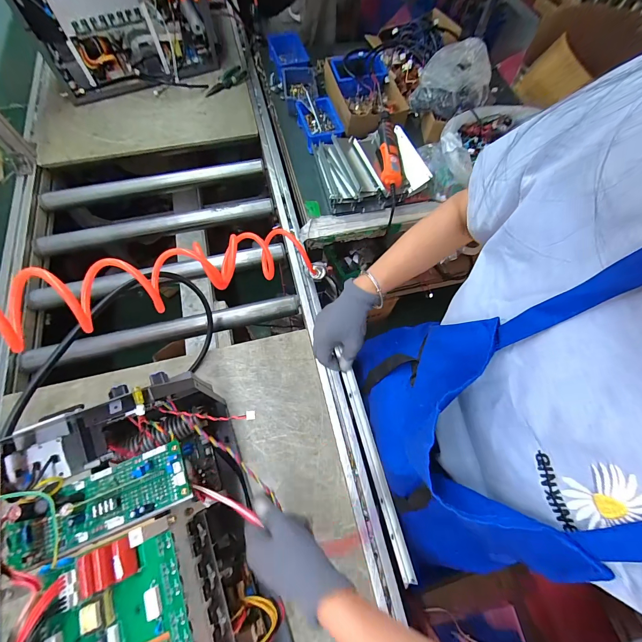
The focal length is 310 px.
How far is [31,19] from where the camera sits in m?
0.797

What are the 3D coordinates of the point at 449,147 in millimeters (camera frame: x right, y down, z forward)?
(305, -411, 736)

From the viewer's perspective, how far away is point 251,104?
97.5 cm

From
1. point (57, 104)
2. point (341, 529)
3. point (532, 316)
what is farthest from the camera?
point (57, 104)

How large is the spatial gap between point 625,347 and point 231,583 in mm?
572

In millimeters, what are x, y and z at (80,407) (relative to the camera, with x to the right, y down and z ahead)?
(-296, 107, 383)

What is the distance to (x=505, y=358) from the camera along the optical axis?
0.242 m

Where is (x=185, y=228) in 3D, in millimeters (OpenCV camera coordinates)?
(-359, -246, 820)

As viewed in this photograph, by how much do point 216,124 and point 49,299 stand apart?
64.3 cm

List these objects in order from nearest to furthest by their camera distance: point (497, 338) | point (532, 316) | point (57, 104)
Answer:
point (532, 316) → point (497, 338) → point (57, 104)

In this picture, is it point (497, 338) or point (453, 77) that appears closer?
point (497, 338)

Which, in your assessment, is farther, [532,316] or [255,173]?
[255,173]

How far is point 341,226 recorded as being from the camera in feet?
2.464

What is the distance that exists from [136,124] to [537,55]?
1.347 meters

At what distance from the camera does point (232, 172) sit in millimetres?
870

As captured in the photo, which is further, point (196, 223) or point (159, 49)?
point (159, 49)

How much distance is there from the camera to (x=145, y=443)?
463 mm

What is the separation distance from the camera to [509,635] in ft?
2.098

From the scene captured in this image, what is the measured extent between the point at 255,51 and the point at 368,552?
1415mm

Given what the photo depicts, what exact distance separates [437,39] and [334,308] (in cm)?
94.5

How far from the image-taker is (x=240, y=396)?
611 mm

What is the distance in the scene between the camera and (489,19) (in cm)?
197.6

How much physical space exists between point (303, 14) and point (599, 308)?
1361mm
